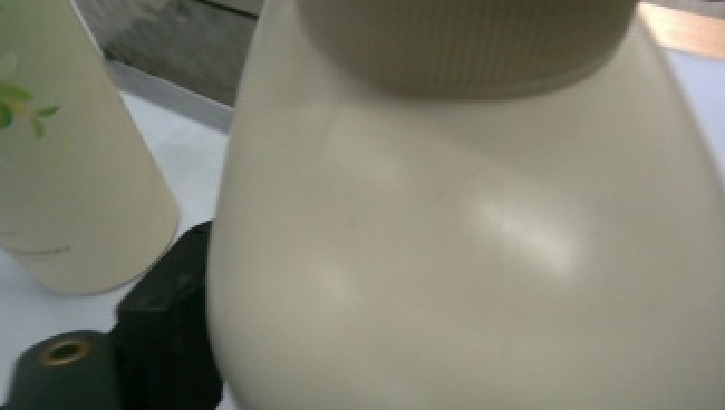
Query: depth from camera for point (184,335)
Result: Close to 0.072 meters.
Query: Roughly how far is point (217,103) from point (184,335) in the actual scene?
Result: I'd say 0.274 meters.
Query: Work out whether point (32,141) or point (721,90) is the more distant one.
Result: Point (721,90) is deeper.
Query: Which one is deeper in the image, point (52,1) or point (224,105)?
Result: Point (224,105) is farther.
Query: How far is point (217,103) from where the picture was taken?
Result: That's 0.323 meters.
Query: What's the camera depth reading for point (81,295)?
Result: Approximately 0.239 meters.
